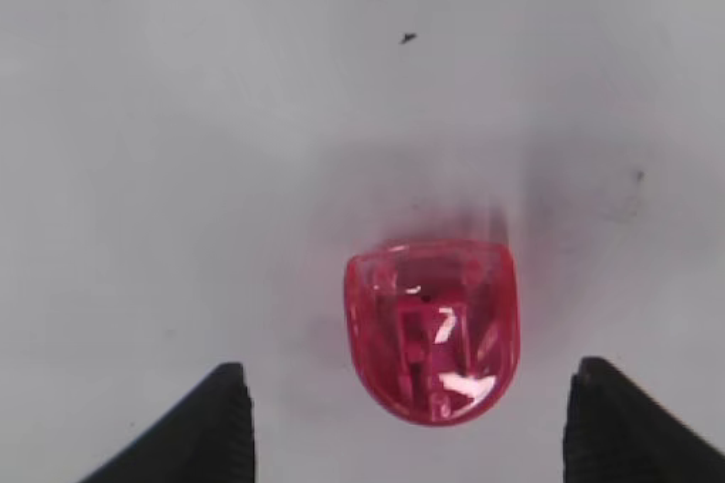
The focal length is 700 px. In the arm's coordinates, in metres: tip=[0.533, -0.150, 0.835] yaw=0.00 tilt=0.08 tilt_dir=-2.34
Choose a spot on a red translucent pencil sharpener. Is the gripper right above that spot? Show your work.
Red translucent pencil sharpener: pixel (432, 321)
Where the gripper would land: (409, 299)
Error right in the image ≈ 0.005 m
Error up in the image ≈ -0.005 m
Image right, in the arm's axes = (cos(yaw), sin(yaw)) = (cos(0.00), sin(0.00)) = (1.000, 0.000)
Image up, in the arm's axes = (-sin(yaw), cos(yaw)) = (0.000, 1.000)
Move = error right · image right + error up · image up = 0.005 · (1.000, 0.000) + (-0.005) · (0.000, 1.000) = (0.005, -0.005) m
Target = tip + move = (0.533, -0.150) + (0.005, -0.005) = (0.538, -0.155) m
Length of the move = √(0.005² + (-0.005)²) = 0.007 m
Lined up (within 0.02 m)? 0.007 < 0.02, so yes
